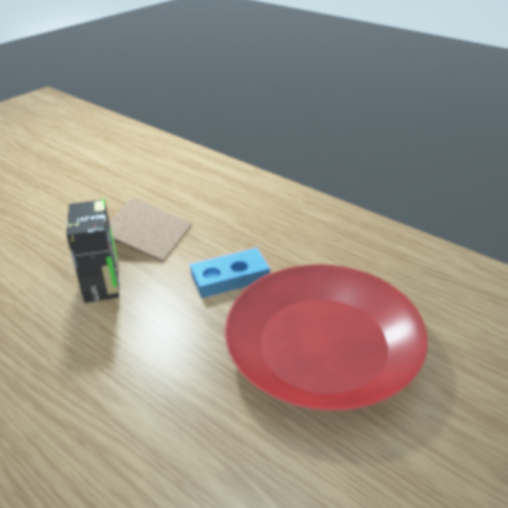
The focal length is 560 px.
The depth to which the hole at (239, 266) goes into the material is 18 millimetres.
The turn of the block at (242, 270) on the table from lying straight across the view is 20°.
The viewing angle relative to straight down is 53°.
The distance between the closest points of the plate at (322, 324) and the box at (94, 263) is 164 millimetres.
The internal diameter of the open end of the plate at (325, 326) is 236 millimetres.
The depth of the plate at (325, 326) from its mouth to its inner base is 27 millimetres.
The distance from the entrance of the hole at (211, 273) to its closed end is 9 millimetres.
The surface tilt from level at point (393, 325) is 30°.
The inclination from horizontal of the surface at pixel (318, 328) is 0°.
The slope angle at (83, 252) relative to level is 90°.
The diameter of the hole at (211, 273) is 26 millimetres.
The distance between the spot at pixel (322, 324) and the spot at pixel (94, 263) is 303 millimetres.
